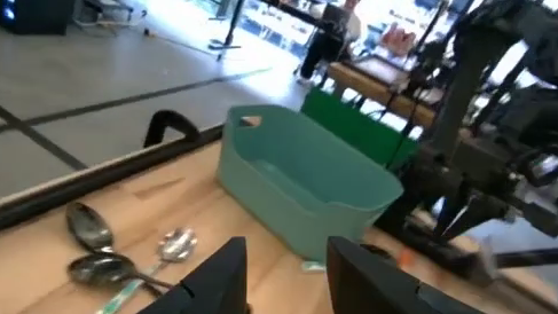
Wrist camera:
Operator: In the approach direction, what's the distance between the fingertips and the spoon at (177,244) in cm? Leave out the unit.
Robot: 30.4
Operator: sideways move needed to align with the spoon at (177,244) in cm? Leave out the unit. Use signs: + is left.
Robot: 10.4
